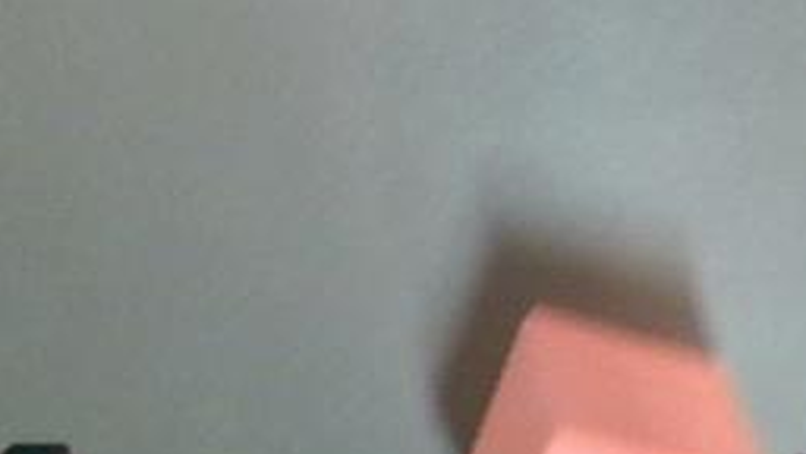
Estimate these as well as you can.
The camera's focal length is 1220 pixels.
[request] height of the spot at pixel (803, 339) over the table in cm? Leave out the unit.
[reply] 0
